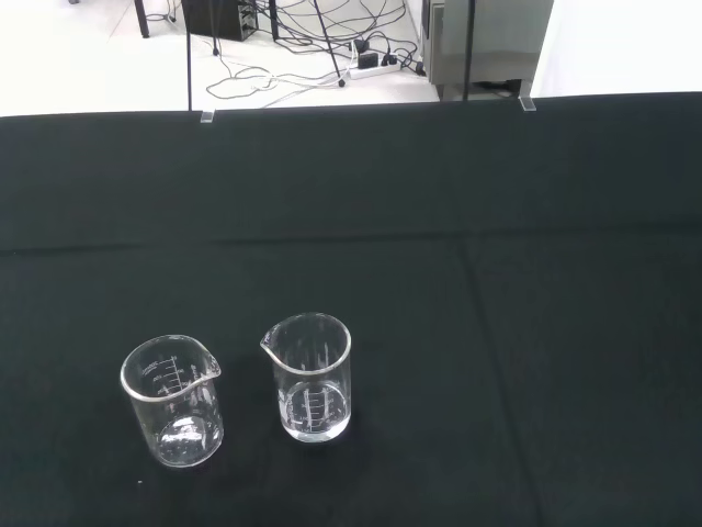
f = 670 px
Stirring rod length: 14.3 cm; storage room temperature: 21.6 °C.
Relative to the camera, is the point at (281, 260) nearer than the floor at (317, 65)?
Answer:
Yes
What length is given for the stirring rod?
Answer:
The stirring rod's length is given as 14.3 cm.
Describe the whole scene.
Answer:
Two clear glass beakers with white markings stand near each other on a surface covered in dark cloth. Beyond the cloth's far edge, a pale floor is strewn with cables, with some dark legs or poles and a grey cabinet-like object nearby.
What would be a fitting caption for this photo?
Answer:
Two glass beakers on dark cloth
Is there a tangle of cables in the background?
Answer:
Yes, on the floor.
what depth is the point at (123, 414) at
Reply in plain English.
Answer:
About 0.610 metres.
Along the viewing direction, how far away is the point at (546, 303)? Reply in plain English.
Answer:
It's about 0.713 metres away.
